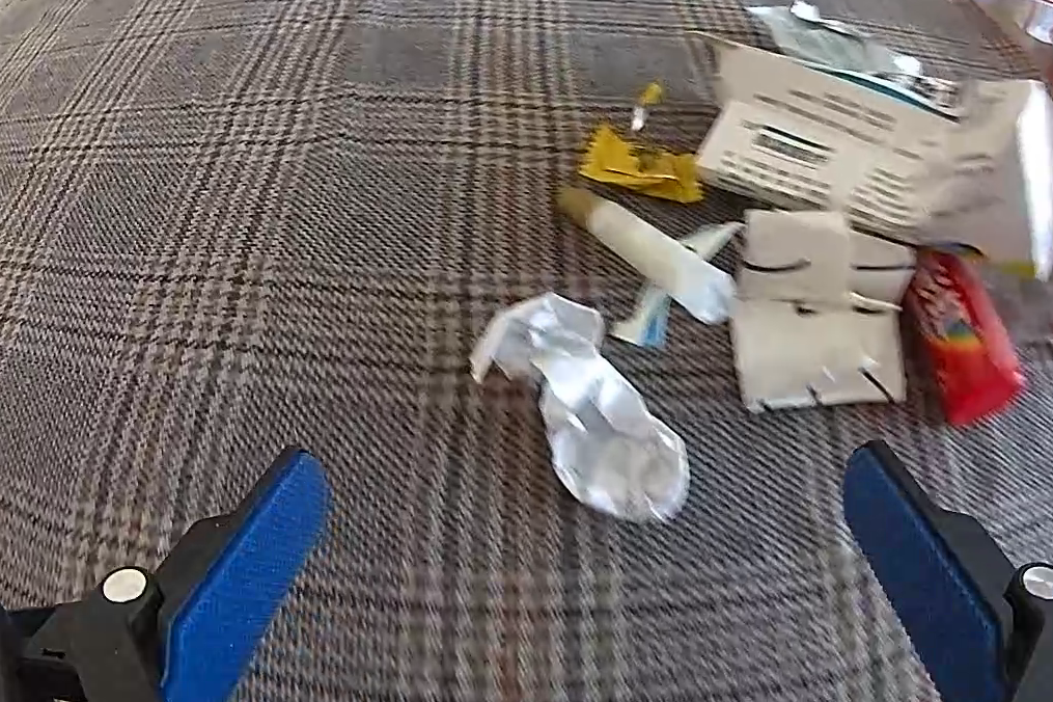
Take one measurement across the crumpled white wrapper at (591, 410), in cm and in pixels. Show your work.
Physical size ~ 7.5 cm
Edge pixels: (505, 309), (678, 511)
Size in pixels = sqrt((678 - 505)**2 + (511 - 309)**2) = 266 px
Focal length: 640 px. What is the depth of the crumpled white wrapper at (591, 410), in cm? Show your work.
Depth = focal length * physical size / size in pixels = 640 * 7.5 / 266 = 18.0 cm
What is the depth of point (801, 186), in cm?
21.2
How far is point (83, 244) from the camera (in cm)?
21.3
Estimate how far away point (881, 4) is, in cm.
39.3
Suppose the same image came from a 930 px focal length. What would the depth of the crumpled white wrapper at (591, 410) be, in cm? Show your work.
Depth = focal length * physical size / size in pixels = 930 * 7.5 / 266 = 26.2 cm
